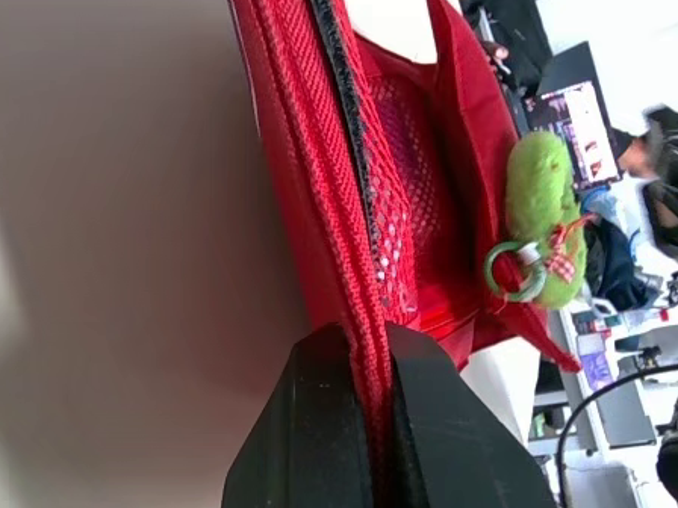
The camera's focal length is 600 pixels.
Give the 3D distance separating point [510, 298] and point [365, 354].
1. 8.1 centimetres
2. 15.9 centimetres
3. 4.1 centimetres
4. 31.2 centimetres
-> 2
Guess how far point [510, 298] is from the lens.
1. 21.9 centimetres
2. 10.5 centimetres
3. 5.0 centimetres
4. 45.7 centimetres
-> 1
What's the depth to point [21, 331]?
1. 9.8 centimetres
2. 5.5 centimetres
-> 1
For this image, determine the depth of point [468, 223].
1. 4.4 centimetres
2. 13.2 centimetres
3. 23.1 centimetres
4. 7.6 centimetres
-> 3
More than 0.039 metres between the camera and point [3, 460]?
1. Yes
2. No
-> 1
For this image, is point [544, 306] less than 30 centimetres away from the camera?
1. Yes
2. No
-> 1
